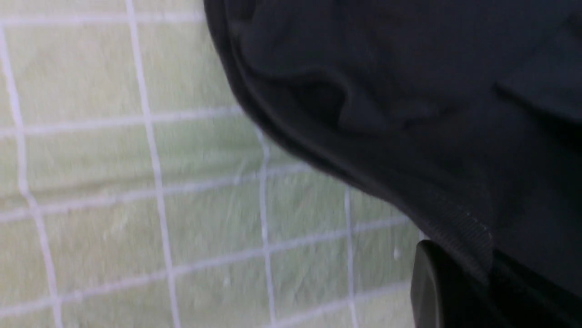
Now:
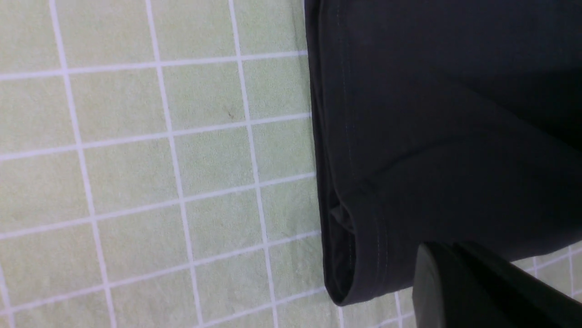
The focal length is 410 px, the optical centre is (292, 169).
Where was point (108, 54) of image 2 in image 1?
out of view
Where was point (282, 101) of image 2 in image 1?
out of view
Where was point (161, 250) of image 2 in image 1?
out of view
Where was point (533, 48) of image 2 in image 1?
out of view
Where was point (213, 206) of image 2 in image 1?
out of view
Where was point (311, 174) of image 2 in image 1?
out of view
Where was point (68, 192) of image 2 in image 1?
out of view
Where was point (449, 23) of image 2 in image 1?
out of view
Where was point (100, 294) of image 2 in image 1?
out of view
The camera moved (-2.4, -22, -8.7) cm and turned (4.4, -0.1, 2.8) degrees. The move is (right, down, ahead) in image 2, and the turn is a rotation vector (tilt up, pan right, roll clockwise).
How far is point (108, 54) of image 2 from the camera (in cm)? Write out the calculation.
Same point in image 1: out of view, so can't triangulate
Depth by eye ≈ 22.3 cm
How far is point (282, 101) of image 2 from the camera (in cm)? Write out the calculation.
Same point in image 1: out of view, so can't triangulate
Depth by eye ≈ 26.3 cm
